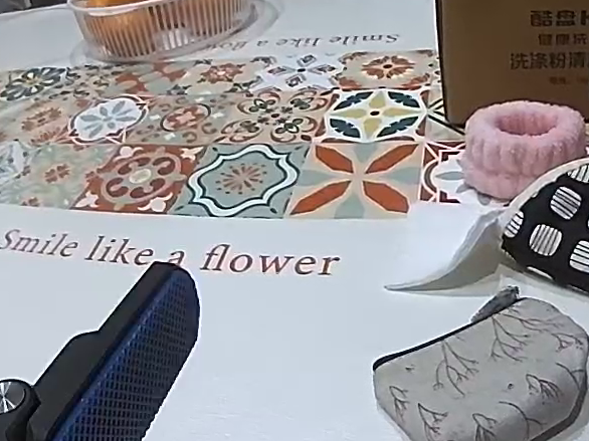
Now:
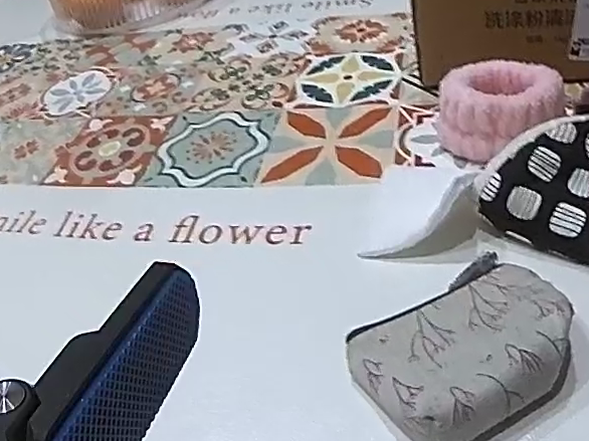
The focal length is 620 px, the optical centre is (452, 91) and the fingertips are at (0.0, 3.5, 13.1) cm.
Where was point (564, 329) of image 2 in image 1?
[582, 361]
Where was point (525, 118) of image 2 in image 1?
[548, 158]
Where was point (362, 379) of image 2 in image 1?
[388, 405]
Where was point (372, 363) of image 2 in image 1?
[398, 390]
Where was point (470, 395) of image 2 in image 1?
[492, 421]
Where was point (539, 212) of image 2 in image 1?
[559, 249]
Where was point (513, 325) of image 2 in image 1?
[533, 357]
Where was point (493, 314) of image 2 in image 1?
[514, 346]
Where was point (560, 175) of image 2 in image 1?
[580, 213]
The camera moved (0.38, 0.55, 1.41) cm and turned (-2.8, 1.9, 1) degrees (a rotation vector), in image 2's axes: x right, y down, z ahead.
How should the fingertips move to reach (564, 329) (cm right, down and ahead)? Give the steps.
In image 1: (582, 361)
Lens distortion: too large to triangulate
Depth ≈ 23.5 cm
Right of the camera ≈ 4.6 cm
Down from the camera ≈ 9.7 cm
Offset = (right, down, depth) − fingertips = (4.6, 9.7, 23.5) − (0.0, 3.5, 13.1) = (4.6, 6.2, 10.4) cm
Between the fingers? no
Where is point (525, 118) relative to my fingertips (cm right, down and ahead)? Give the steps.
In image 1: (548, 158)
Lens distortion: small
With the camera's turn undone = (548, 158) rotated by (2.8, -1.9, -1) degrees = (528, 126)
Shift in y = 126 − 118 = 8 px, too small to triangulate
Depth ≈ 37.2 cm
Right of the camera = (x − centre x) × depth / focal length = (525 − 452) × 37.2 / 620 = 4.4 cm
Down from the camera = (y − centre y) × depth / focal length = (118 − 91) × 37.2 / 620 = 1.6 cm
Offset = (right, down, depth) − fingertips = (4.4, 1.6, 37.2) − (0.0, 3.5, 13.1) = (4.4, -1.9, 24.1) cm
Between the fingers? no
